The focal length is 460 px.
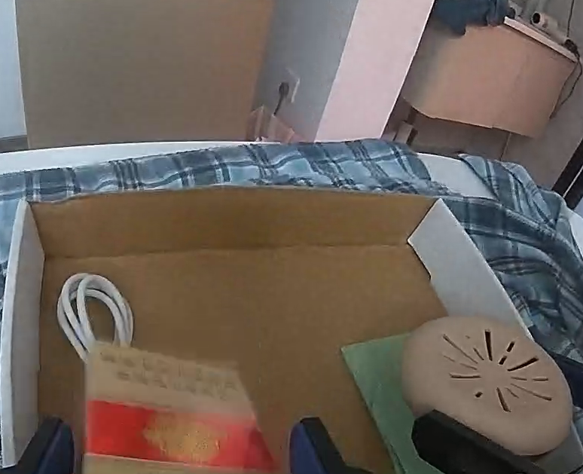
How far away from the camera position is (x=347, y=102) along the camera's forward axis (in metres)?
1.291

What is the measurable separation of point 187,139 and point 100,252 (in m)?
0.902

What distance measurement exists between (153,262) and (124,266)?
0.050ft

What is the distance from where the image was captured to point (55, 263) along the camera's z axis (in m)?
0.208

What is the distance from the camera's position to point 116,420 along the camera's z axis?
10.4 cm

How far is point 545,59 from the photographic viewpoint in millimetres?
1397

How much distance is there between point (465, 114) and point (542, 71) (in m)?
0.380

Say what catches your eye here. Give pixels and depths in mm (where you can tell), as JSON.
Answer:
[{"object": "cardboard box", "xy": [228, 227], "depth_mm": 244}, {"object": "coiled white cable", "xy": [98, 315]}]

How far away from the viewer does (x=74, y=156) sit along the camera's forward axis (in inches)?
11.51

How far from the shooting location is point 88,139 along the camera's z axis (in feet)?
3.157

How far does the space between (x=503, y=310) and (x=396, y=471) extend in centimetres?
11.0

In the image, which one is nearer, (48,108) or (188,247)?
(188,247)

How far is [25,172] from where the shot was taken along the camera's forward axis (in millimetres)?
251

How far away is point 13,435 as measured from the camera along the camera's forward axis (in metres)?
0.111

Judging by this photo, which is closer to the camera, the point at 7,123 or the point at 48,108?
the point at 48,108

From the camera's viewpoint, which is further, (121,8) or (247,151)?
(121,8)

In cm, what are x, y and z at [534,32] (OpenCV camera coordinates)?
(84.6, -69.8, 129.2)

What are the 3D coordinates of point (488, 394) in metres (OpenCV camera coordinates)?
(0.078, 0.055, 0.159)
